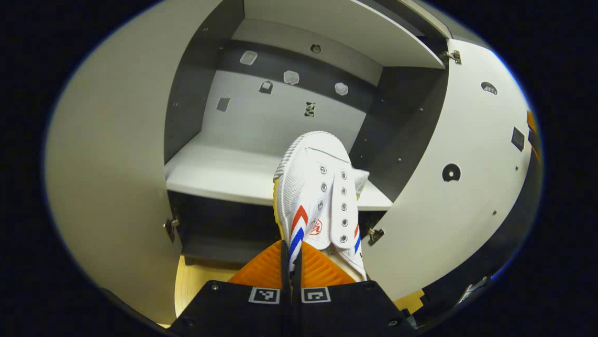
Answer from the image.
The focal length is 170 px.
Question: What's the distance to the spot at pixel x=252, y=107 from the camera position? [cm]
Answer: 51.8cm

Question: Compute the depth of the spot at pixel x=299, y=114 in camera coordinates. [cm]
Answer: 58.8cm

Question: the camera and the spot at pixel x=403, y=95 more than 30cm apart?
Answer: Yes

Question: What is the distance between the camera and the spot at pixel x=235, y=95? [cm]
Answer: 47.8cm

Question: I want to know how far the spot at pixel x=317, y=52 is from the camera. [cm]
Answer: 47.0cm

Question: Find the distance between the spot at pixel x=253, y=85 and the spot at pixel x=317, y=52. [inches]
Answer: 10.9in

